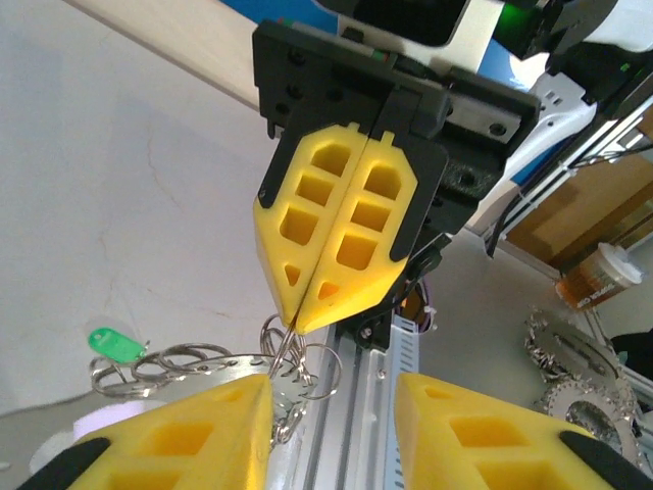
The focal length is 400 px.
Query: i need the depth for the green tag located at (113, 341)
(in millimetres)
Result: From where the picture was taken, the green tag located at (113, 341) is about 348 millimetres away.
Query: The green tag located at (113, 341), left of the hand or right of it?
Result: Horizontally, the green tag located at (113, 341) is offset from the gripper to the left.
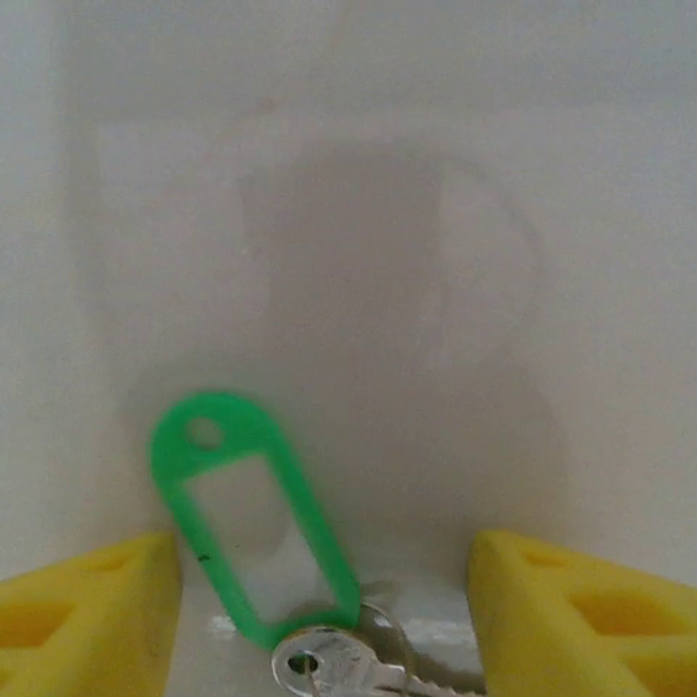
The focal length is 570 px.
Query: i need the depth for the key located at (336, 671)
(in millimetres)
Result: From where the picture was taken, the key located at (336, 671) is about 93 millimetres away.
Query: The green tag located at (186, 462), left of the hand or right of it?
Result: Horizontally, the green tag located at (186, 462) is offset from the gripper to the left.
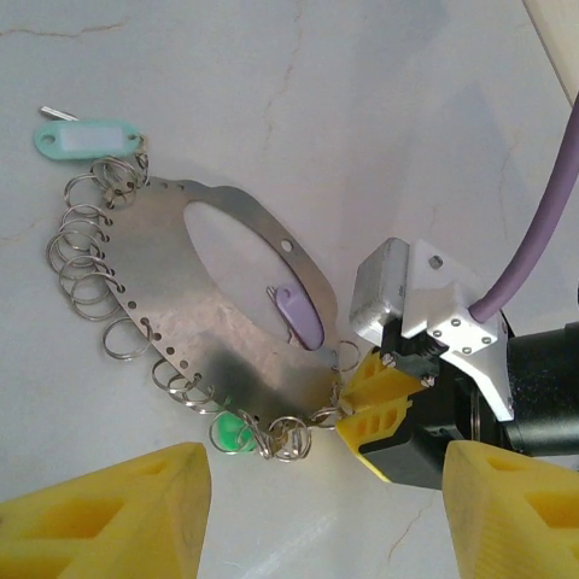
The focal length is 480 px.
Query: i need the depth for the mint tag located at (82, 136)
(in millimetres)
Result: From where the picture was taken, the mint tag located at (82, 136) is about 246 millimetres away.
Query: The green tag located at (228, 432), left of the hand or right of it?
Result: Horizontally, the green tag located at (228, 432) is offset from the gripper to the left.
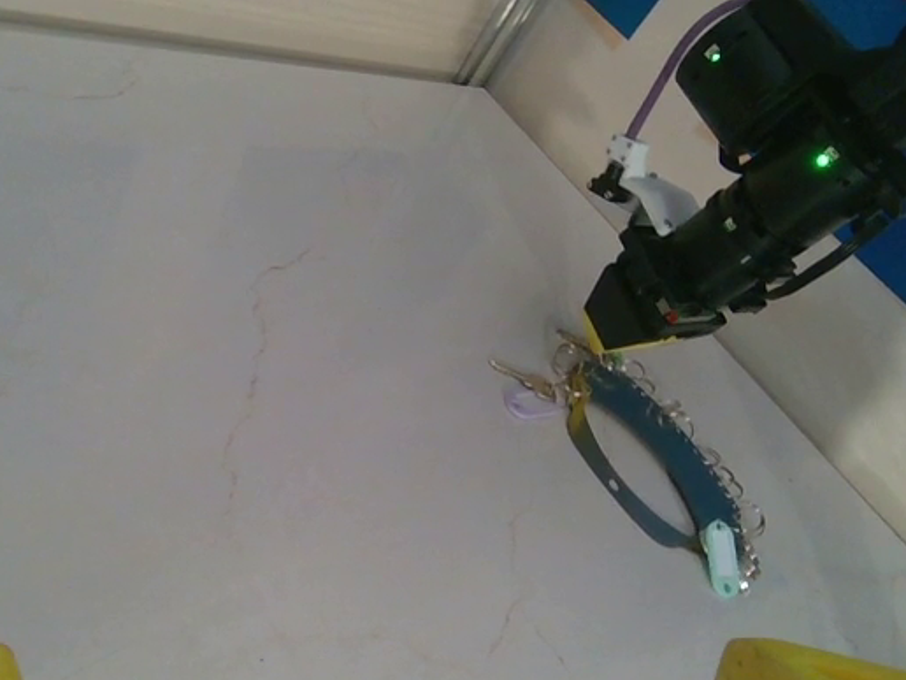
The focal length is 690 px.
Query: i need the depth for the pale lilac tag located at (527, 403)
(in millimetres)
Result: From where the picture was taken, the pale lilac tag located at (527, 403) is about 467 millimetres away.
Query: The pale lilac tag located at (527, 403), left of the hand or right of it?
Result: Horizontally, the pale lilac tag located at (527, 403) is offset from the gripper to the right.
